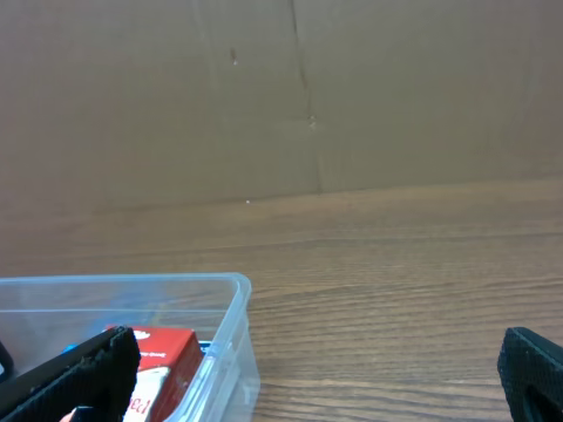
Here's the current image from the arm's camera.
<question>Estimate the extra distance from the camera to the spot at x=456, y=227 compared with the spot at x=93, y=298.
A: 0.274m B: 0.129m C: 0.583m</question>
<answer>B</answer>
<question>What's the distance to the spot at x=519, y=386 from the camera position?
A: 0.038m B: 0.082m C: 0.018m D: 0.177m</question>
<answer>B</answer>
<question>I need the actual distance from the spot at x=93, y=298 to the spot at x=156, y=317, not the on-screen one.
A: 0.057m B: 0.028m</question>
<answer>A</answer>
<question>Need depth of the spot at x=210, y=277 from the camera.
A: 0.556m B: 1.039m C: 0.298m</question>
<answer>C</answer>
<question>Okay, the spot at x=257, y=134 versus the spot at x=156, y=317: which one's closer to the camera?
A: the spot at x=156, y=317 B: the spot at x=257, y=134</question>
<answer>A</answer>
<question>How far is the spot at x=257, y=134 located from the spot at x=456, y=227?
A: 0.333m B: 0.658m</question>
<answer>A</answer>
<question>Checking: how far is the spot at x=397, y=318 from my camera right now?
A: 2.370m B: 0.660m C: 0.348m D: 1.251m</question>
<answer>C</answer>
